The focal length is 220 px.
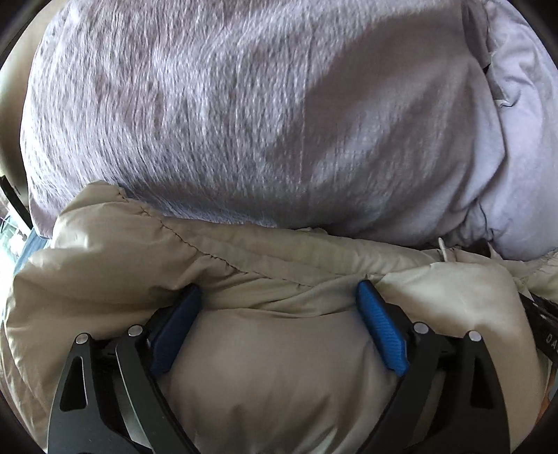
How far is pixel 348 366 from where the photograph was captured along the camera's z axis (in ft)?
0.26

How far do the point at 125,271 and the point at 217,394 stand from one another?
67 mm

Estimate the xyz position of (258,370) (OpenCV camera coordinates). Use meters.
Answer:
(-0.008, 0.062, 0.076)

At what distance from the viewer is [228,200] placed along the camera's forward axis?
0.482 ft

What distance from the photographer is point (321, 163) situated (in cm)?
12.6

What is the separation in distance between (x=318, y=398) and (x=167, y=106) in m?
0.16

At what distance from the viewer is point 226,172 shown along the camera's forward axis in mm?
126

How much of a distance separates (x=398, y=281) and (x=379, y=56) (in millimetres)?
141

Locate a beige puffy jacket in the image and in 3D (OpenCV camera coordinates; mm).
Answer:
[265,367], at (-5, 61, 77)

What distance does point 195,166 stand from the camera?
120mm

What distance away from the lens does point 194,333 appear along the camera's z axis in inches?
3.53

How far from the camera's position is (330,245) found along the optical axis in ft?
0.43

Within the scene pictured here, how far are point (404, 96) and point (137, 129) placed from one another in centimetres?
17.3

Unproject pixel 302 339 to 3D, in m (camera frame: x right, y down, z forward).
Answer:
(0.012, 0.055, 0.092)

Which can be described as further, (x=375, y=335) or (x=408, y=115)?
(x=408, y=115)

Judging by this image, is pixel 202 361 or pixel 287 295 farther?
pixel 287 295

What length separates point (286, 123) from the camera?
0.11 metres

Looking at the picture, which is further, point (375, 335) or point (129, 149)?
point (129, 149)
